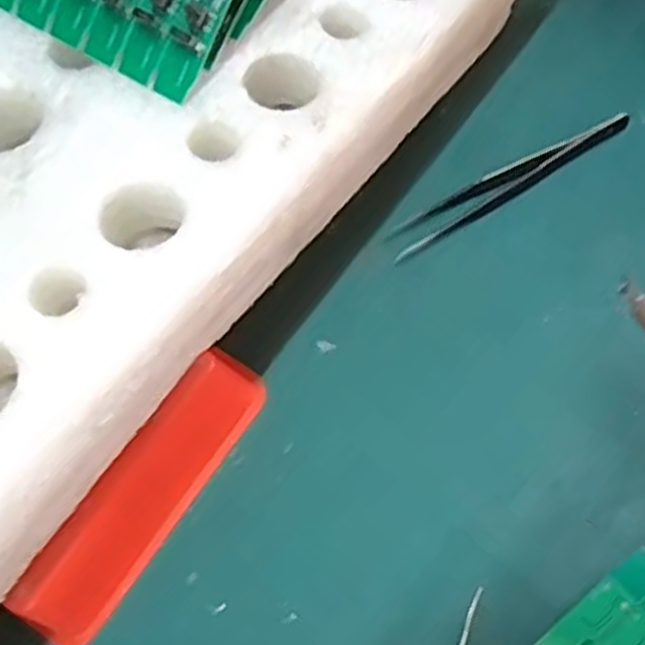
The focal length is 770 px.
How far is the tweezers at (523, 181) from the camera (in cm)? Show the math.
Edges: (401, 251), (629, 122)
Real size across the line of sight ≈ 11.3 cm
Apparent size = √((629 - 401)² + (251 - 122)²) = 262 px
Distance = focal length × real size / apparent size = 770 × 11.3 / 262 = 33.2 cm
